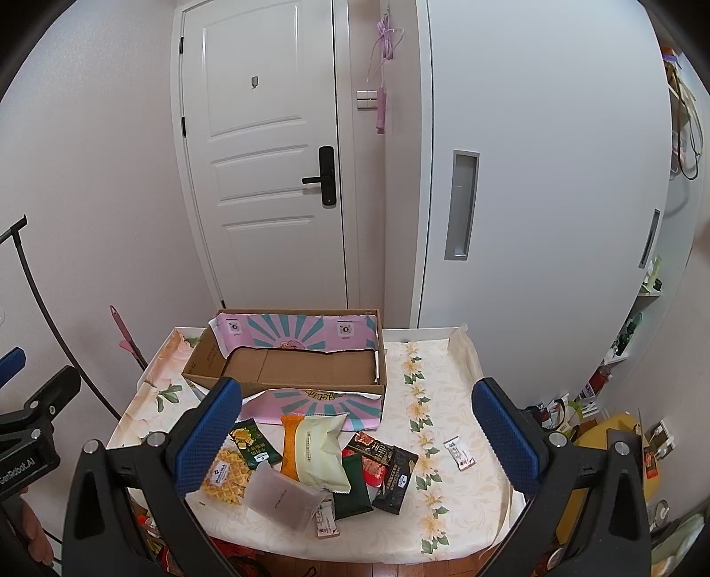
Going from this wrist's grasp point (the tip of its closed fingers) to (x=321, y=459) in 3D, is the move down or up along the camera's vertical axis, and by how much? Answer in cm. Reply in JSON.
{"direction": "down", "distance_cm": 16.3}

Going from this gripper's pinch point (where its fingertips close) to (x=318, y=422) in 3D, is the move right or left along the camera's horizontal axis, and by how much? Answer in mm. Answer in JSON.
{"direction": "left", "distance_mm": 52}

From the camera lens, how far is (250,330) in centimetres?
50.7

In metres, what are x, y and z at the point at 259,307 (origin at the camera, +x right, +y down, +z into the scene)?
(-0.554, 0.024, 1.517)

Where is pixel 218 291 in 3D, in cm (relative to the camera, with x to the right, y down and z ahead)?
(-79.9, -6.9, 144.8)

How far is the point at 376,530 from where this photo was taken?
25.6 cm

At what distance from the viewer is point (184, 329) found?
21.67 inches

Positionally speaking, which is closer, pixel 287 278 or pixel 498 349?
pixel 498 349

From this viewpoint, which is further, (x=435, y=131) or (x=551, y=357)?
(x=551, y=357)

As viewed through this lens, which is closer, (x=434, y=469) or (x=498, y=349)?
(x=434, y=469)

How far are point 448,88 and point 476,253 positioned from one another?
299mm

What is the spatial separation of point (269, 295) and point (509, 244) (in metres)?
1.28

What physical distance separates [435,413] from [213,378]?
35.2 cm

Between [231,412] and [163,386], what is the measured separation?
0.52 m

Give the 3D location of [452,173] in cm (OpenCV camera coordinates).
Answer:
(15.6, -20.9, 38.6)

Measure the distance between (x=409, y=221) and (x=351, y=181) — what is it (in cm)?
70.6

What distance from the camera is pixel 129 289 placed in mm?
806

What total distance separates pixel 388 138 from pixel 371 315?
571 mm

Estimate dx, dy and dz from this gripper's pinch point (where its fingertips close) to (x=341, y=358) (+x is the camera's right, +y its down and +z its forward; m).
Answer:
(-0.027, 0.069, 0.380)

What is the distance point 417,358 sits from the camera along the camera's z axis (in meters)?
0.52

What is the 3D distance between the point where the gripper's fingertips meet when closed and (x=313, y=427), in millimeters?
257

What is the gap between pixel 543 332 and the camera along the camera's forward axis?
58.5 cm

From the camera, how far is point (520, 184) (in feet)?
1.26

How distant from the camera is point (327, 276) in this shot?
1.40 m

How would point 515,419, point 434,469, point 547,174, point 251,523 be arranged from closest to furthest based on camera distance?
1. point 515,419
2. point 251,523
3. point 434,469
4. point 547,174

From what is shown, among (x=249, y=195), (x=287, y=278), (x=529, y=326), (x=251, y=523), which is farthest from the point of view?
(x=287, y=278)

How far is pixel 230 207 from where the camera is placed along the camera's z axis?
3.872ft
